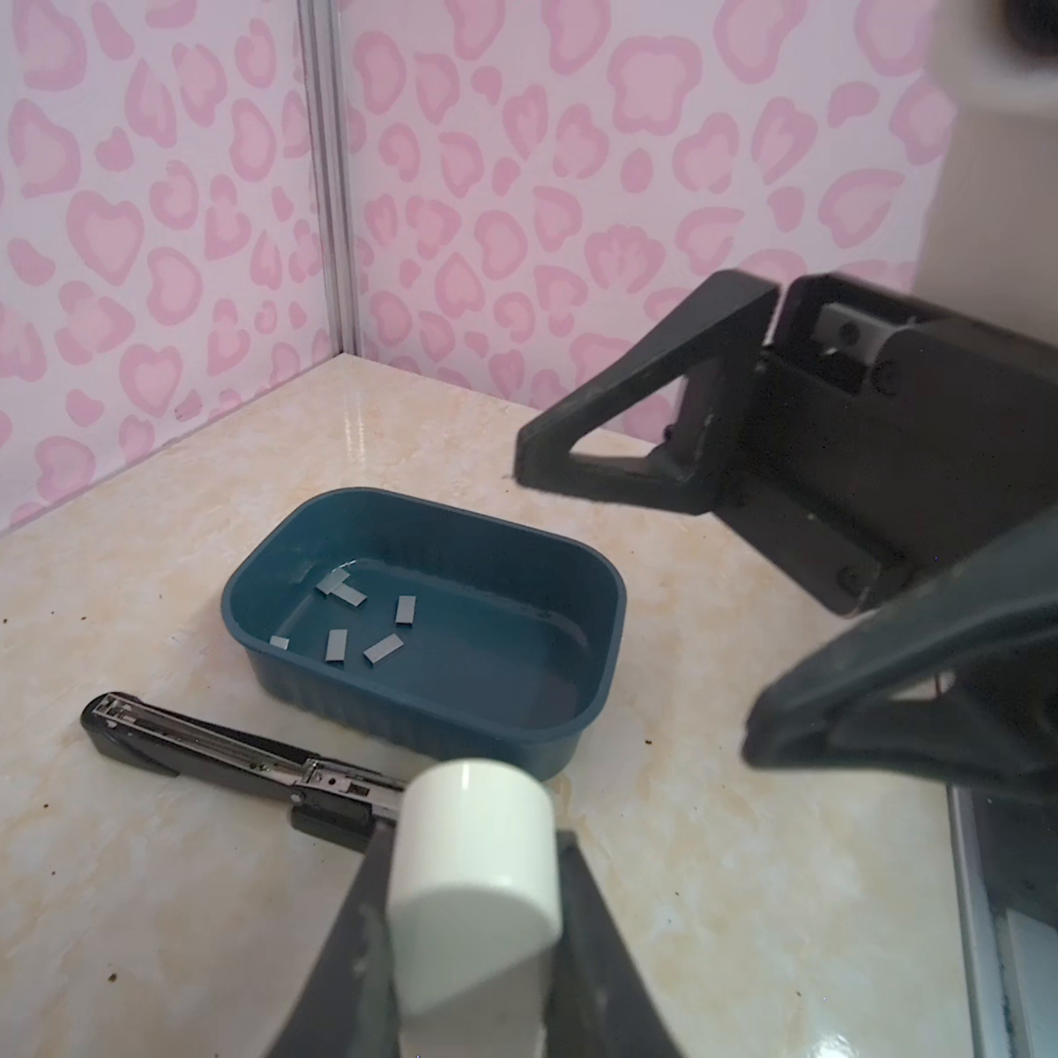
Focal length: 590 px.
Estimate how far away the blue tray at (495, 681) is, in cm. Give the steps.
True size ≈ 16.7 cm
Edge pixels: (389, 740), (451, 508)
Apparent size = √((451 - 389)² + (740 - 508)²) = 240 px
Depth = focal length × true size / apparent size = 590 × 16.7 / 240 = 41.1 cm
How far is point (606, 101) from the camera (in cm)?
59.3
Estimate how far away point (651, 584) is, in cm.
49.2
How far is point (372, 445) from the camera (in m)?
0.645
